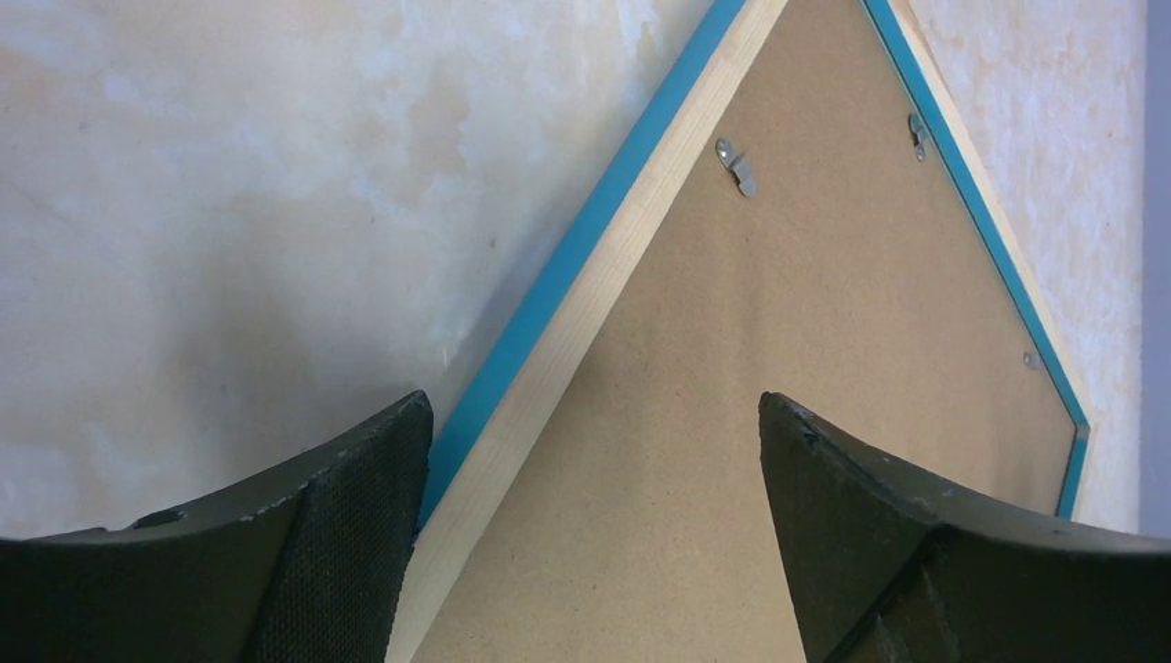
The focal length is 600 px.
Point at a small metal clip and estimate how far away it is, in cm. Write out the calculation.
Location: (733, 159)
Opposite edges: (720, 138), (755, 193)
Span in the image = sqrt((755 - 720)^2 + (193 - 138)^2) = 65 px
Physical span: about 2.4 cm
Depth = focal length * physical span / span in the image = 600 * 2.4 / 65 = 22.2 cm
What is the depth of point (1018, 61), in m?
0.385
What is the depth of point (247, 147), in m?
0.129
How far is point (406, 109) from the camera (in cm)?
14.9
